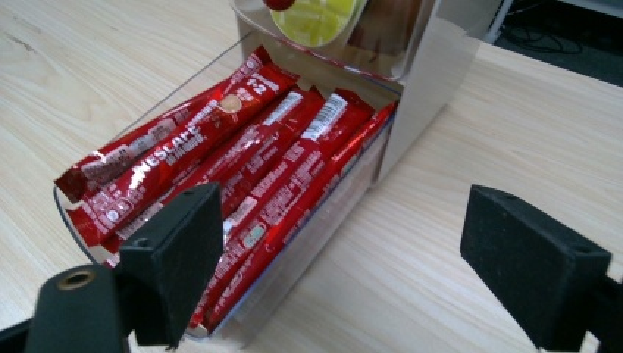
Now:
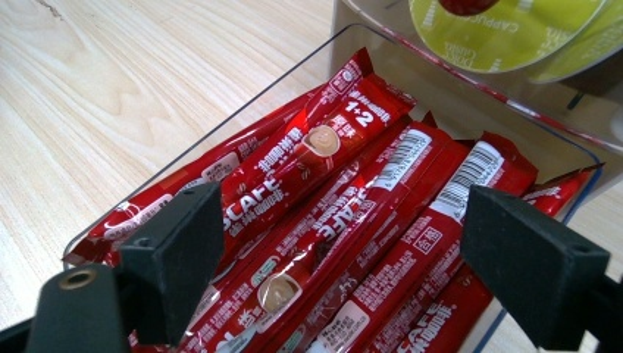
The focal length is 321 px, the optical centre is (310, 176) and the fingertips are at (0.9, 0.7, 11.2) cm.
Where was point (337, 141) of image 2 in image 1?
[239, 103]
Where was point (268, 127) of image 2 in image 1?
[196, 102]
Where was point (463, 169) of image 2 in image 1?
[321, 111]
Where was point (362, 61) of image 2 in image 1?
[261, 54]
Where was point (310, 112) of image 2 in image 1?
[225, 90]
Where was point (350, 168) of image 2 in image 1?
[253, 122]
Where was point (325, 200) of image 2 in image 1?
[235, 143]
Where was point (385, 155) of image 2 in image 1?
[274, 109]
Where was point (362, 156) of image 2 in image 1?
[261, 113]
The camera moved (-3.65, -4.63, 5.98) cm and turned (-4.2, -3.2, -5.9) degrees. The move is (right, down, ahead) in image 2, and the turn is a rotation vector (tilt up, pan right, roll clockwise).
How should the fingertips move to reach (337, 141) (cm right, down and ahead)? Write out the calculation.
Match in image 1: (239, 103)
Lens distortion: small
Corrected for the turn = (239, 103) rotated by (4.2, 3.2, 5.9) degrees = (265, 73)
Parallax in x = 265 - 337 = -72 px
Pixels from centre = 265 - 310 = -45 px
Depth = (focal length * move right - pixels from centre * move ahead) / parallax = (321 * (-3.65) - (-45) * 5.98) / (-72) = (-1171.65 - (-269.1)) / (-72) = -902.55 / (-72) = 12.5 cm
Right of the camera = (x - centre x) * depth / focal length = (337 - 310) * 12.5 / 321 = 1.1 cm
Down from the camera = (y - centre y) * depth / focal length = (141 - 176) * 12.5 / 321 = -1.4 cm
From the fingertips = (right, down, depth) - fingertips = (1.1, -1.4, 12.5) - (0.9, 0.7, 11.2) = (0.2, -2.1, 1.3) cm
Would the fingertips close on that exact spot? no
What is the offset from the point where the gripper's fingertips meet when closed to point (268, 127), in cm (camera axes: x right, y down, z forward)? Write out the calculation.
Match in image 1: (196, 102)
Lens distortion: small
Corrected for the turn = (196, 102) rotated by (4.2, 3.2, 5.9) degrees = (223, 68)
Parallax in y = 68 - 127 = -59 px
Pixels from centre = 68 - 176 = -108 px
Depth = (focal length * move down - pixels from centre * move ahead) / parallax = (321 * (-4.63) - (-108) * 5.98) / (-59) = (-1486.23 - (-645.84)) / (-59) = -840.39 / (-59) = 14.2 cm
Right of the camera = (x - centre x) * depth / focal length = (268 - 310) * 14.2 / 321 = -1.9 cm
Down from the camera = (y - centre y) * depth / focal length = (127 - 176) * 14.2 / 321 = -2.2 cm
From the fingertips = (right, down, depth) - fingertips = (-1.9, -2.2, 14.2) - (0.9, 0.7, 11.2) = (-2.8, -2.9, 3.0) cm
Would the fingertips close on that exact spot? no
